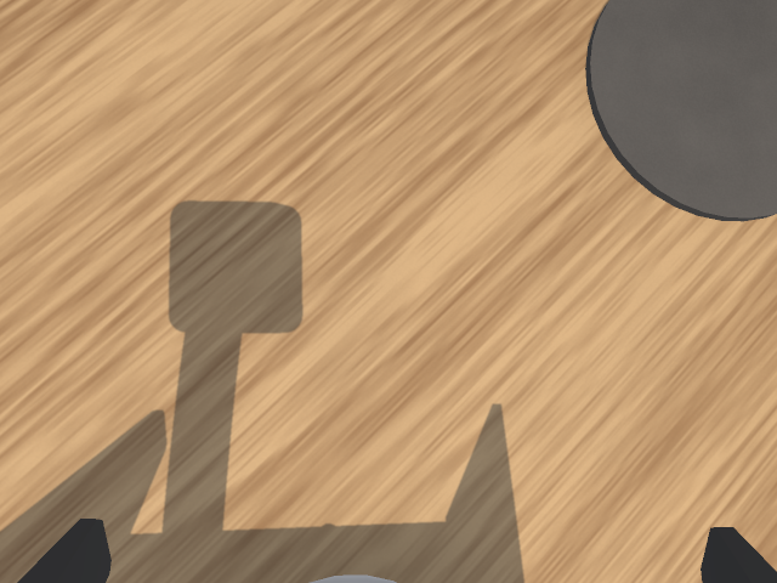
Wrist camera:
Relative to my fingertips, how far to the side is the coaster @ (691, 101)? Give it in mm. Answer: 100 mm to the right
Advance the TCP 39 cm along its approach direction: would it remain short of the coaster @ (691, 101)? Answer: no
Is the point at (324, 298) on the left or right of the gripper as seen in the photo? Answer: left
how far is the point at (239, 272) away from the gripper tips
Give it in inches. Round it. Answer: about 5 in
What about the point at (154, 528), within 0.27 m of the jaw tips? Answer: yes
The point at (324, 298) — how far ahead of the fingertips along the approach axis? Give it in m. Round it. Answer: about 0.11 m
